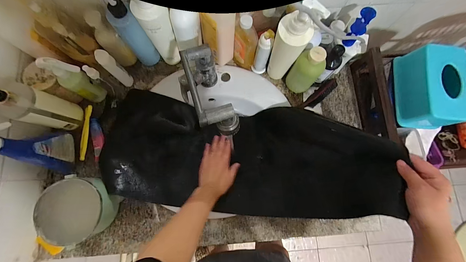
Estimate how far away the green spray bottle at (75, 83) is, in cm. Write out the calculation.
Edges: (36, 59), (106, 96)
Physical size ≈ 19.8 cm
Size in pixels = √((106 - 36)² + (96 - 59)²) = 79 px
Focal length ≈ 210 px
Depth = focal length × physical size / size in pixels = 210 × 19.8 / 79 = 52.6 cm
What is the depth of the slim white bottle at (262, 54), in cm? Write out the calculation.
Edges: (269, 29), (257, 73)
Physical size ≈ 12.4 cm
Size in pixels = √((269 - 257)² + (73 - 29)²) = 46 px
Depth = focal length × physical size / size in pixels = 210 × 12.4 / 46 = 56.6 cm
